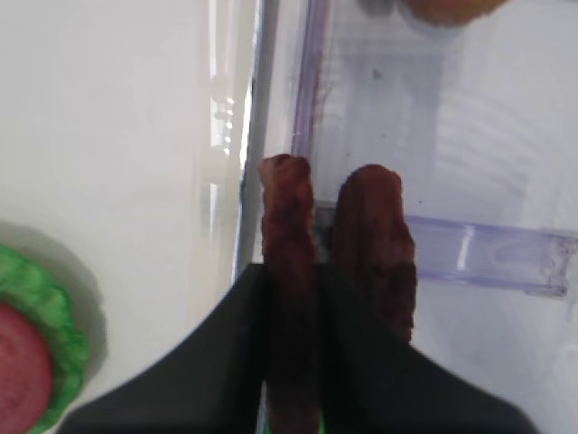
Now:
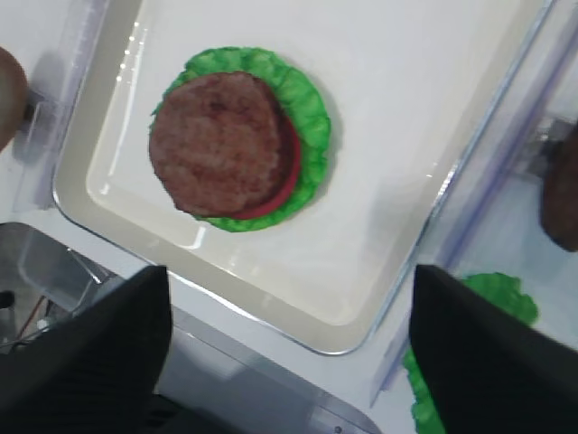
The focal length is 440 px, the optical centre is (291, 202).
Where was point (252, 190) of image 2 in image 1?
out of view
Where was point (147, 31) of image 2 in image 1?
out of view
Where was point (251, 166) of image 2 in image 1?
out of view
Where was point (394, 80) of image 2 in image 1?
[133, 208]
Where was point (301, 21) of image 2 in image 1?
out of view
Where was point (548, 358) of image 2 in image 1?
on the gripper
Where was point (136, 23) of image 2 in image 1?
out of view
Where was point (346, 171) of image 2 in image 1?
[118, 322]
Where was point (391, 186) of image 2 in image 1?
[177, 321]
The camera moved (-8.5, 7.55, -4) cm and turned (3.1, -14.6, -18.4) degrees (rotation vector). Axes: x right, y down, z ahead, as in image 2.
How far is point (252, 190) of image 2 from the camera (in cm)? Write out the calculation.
Match in image 1: out of view, so can't triangulate
Depth by eye ≈ 26.6 cm
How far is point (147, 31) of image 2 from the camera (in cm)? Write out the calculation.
Match in image 1: out of view, so can't triangulate
Depth by eye ≈ 31.6 cm
